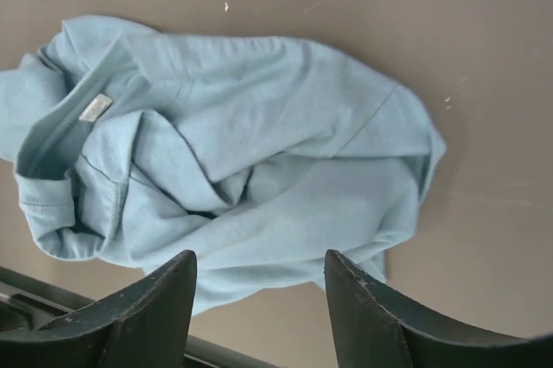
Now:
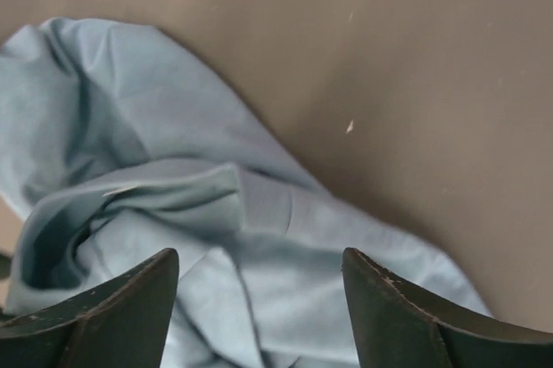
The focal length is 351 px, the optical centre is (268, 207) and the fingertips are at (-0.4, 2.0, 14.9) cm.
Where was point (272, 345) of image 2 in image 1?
[217, 173]
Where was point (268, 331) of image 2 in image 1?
[210, 164]
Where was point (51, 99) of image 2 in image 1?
[45, 85]
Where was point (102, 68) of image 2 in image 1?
[67, 51]
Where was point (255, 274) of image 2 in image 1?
[188, 125]
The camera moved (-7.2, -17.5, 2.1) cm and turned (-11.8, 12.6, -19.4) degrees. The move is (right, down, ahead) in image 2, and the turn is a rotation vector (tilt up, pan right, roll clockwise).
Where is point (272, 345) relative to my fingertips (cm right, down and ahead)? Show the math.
Same point in image 1: (217, 173)
Lens distortion: small
Without the rotation = (217, 173) rotated by (11.8, -12.6, 19.4) degrees = (160, 64)
Parallax in y = 64 - 345 = -281 px
Pixels from centre = 64 - 207 = -143 px
Depth = (focal length * move down - pixels from centre * move ahead) / parallax = (351 * (-17.5) - (-143) * 2.1) / (-281) = (-6142.5 - (-300.3)) / (-281) = -5842.2 / (-281) = 20.8 cm
Right of the camera = (x - centre x) * depth / focal length = (272 - 268) * 20.8 / 351 = 0.2 cm
Down from the camera = (y - centre y) * depth / focal length = (345 - 207) * 20.8 / 351 = 8.2 cm
From the fingertips = (right, down, depth) - fingertips = (0.2, 8.2, 20.8) - (-0.4, 2.0, 14.9) = (0.6, 6.2, 5.9) cm
Is that point where the fingertips would close? no
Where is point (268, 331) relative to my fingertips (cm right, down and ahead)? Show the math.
Same point in image 1: (210, 164)
Lens distortion: small
Without the rotation = (210, 164) rotated by (11.8, -12.6, 19.4) degrees = (155, 50)
Parallax in y = 50 - 331 = -281 px
Pixels from centre = 50 - 207 = -157 px
Depth = (focal length * move down - pixels from centre * move ahead) / parallax = (351 * (-17.5) - (-157) * 2.1) / (-281) = (-6142.5 - (-329.7)) / (-281) = -5812.8 / (-281) = 20.7 cm
Right of the camera = (x - centre x) * depth / focal length = (268 - 268) * 20.7 / 351 = 0.0 cm
Down from the camera = (y - centre y) * depth / focal length = (331 - 207) * 20.7 / 351 = 7.3 cm
From the fingertips = (right, down, depth) - fingertips = (0.0, 7.3, 20.7) - (-0.4, 2.0, 14.9) = (0.4, 5.3, 5.8) cm
Is that point where the fingertips would close? no
